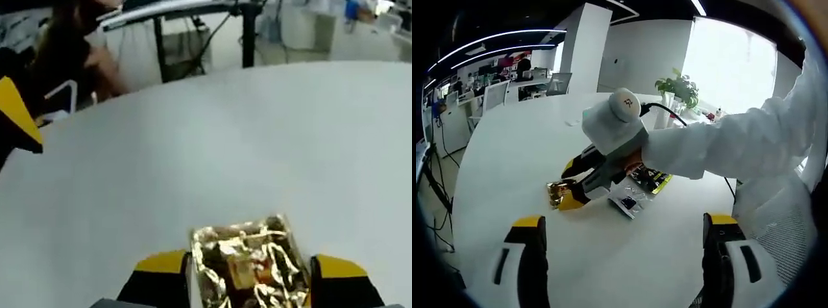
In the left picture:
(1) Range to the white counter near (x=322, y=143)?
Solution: I'd say 19.1 cm.
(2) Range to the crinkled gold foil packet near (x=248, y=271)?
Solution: I'd say 11.2 cm.
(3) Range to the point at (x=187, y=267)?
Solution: I'd say 9.3 cm.
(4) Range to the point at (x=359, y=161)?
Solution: I'd say 16.6 cm.
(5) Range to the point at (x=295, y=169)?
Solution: I'd say 16.9 cm.
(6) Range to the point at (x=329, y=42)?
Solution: I'd say 240.5 cm.
